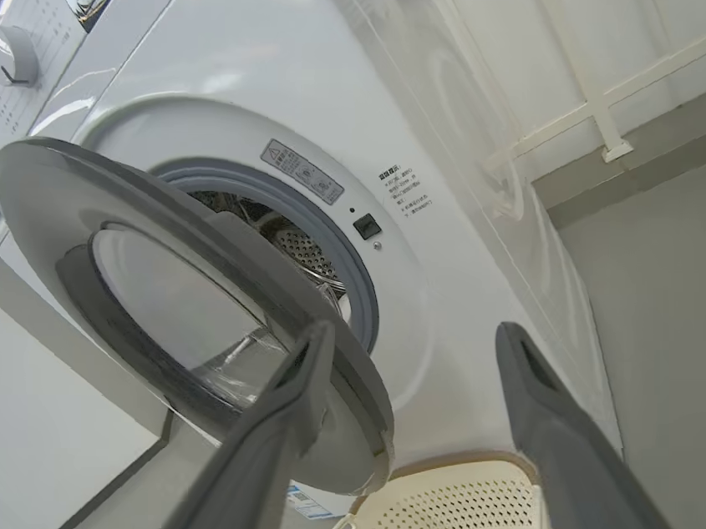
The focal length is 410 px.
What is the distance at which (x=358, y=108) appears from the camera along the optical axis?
1.156 feet

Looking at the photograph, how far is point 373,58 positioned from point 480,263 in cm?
19.9

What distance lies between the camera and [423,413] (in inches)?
20.74

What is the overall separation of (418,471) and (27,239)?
1.835 feet

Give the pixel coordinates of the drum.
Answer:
(292, 246)

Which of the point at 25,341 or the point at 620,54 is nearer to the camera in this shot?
the point at 620,54

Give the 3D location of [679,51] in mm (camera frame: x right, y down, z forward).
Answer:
(841, -558, 994)

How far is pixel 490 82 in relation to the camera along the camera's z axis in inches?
47.44

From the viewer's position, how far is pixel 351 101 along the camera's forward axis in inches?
13.84

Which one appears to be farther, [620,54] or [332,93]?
[620,54]

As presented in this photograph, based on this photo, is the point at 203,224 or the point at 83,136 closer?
the point at 203,224

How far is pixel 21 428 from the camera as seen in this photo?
5.763ft

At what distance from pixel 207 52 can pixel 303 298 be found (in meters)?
0.234

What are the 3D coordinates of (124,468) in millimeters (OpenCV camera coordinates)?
(-998, 891, 1806)

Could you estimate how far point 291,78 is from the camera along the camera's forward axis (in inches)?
14.14

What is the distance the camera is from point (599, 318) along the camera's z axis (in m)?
0.766

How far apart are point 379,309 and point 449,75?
1.034 ft

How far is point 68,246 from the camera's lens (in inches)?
18.95
